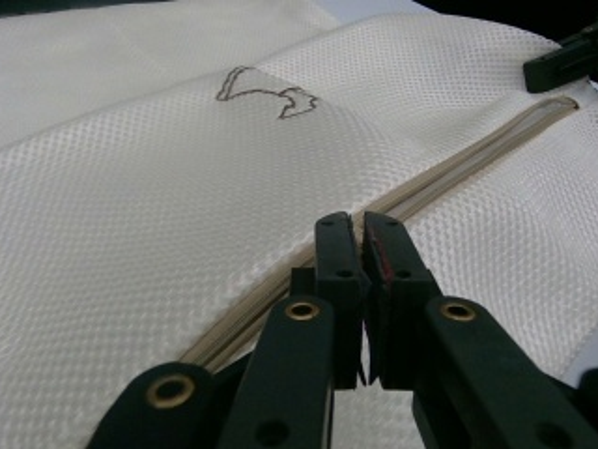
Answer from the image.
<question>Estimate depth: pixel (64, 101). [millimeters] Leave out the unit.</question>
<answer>294</answer>
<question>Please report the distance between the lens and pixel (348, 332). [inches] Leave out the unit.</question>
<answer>3.1</answer>
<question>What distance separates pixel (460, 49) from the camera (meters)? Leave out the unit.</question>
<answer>0.300</answer>
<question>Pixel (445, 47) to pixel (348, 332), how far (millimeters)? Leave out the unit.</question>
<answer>291</answer>
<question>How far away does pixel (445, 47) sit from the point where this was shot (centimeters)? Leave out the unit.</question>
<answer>30.3</answer>
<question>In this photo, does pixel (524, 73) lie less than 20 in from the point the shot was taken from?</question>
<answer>yes</answer>
